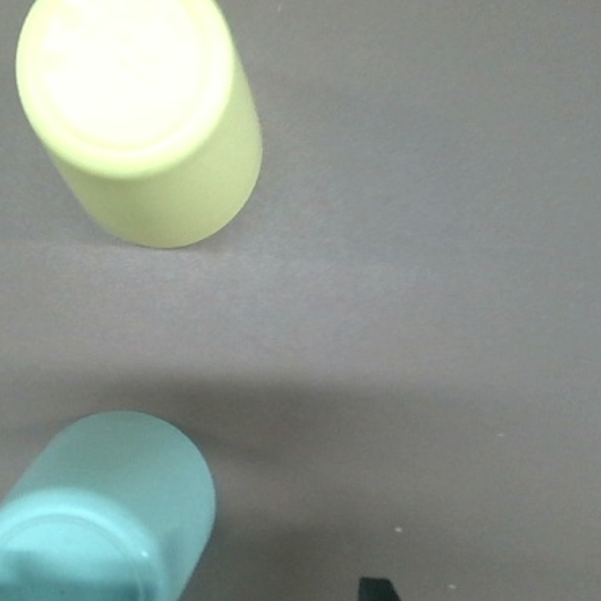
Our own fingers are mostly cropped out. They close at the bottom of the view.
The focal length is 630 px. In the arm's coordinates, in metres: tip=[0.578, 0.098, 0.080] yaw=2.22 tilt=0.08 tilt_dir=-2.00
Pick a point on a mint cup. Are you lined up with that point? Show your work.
Mint cup: at (98, 567)
Spot straight below the gripper: (181, 587)
Error right in the image ≈ -0.019 m
Error up in the image ≈ 0.010 m
Image right, in the arm's axes = (cos(yaw), sin(yaw)) = (cos(2.22), sin(2.22)) = (-0.605, 0.797)
Image up, in the arm's axes = (-sin(yaw), cos(yaw)) = (-0.797, -0.605)
Move = error right × image right + error up × image up = -0.019 × (-0.605, 0.797) + 0.010 × (-0.797, -0.605) = (0.004, -0.021) m
New position = tip + move = (0.578, 0.098) + (0.004, -0.021) = (0.582, 0.077) m
Length of the move = √(0.004² + (-0.021)²) = 0.021 m
Lined up (within 0.02 m)? 0.021 ≥ 0.02, so no
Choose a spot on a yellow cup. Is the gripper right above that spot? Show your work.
Yellow cup: at (140, 106)
Spot straight below the gripper: (181, 587)
Error right in the image ≈ -0.007 m
Error up in the image ≈ 0.125 m
Image right, in the arm's axes = (cos(yaw), sin(yaw)) = (cos(2.22), sin(2.22)) = (-0.605, 0.797)
Image up, in the arm's axes = (-sin(yaw), cos(yaw)) = (-0.797, -0.605)
Move = error right × image right + error up × image up = -0.007 × (-0.605, 0.797) + 0.125 × (-0.797, -0.605) = (-0.095, -0.081) m
New position = tip + move = (0.578, 0.098) + (-0.095, -0.081) = (0.483, 0.017) m
Length of the move = √((-0.095)² + (-0.081)²) = 0.125 m
Lined up (within 0.02 m)? 0.125 ≥ 0.02, so no
